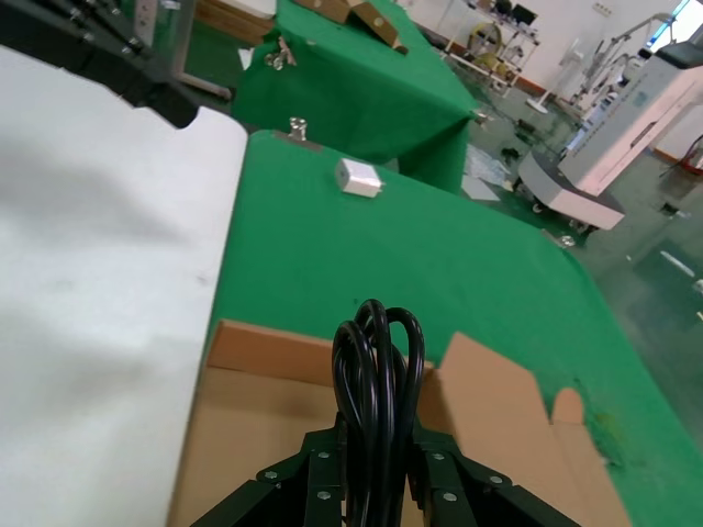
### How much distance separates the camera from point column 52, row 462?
Approx. 9.5 inches

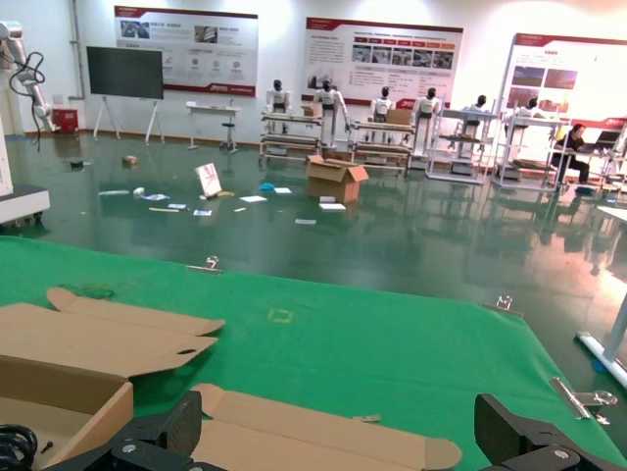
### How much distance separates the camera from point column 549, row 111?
Approx. 205.1 inches

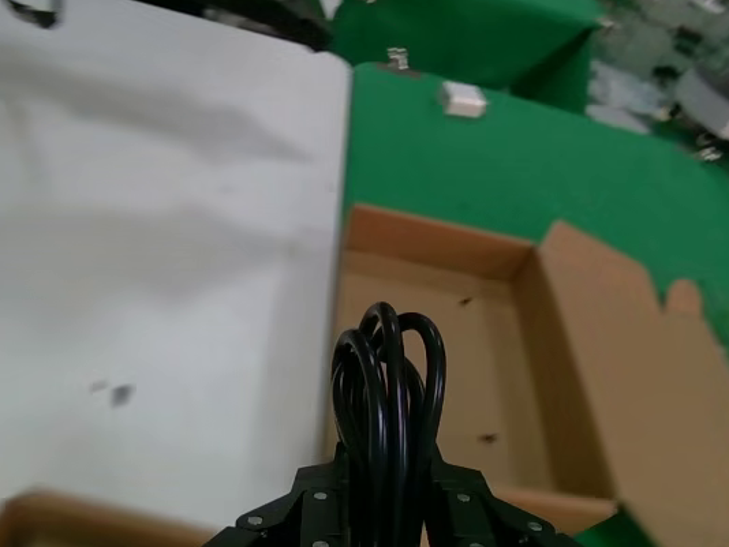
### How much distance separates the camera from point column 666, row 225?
Approx. 27.2 inches

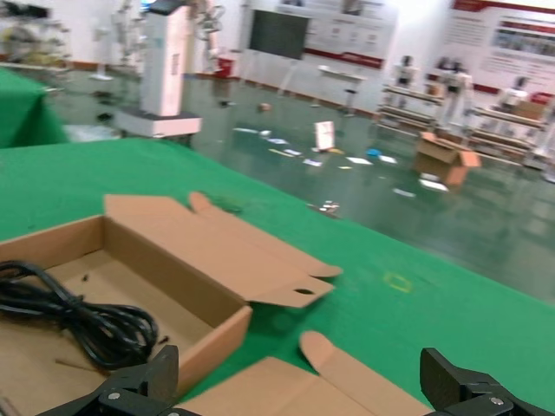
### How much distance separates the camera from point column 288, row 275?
Approx. 18.1 inches

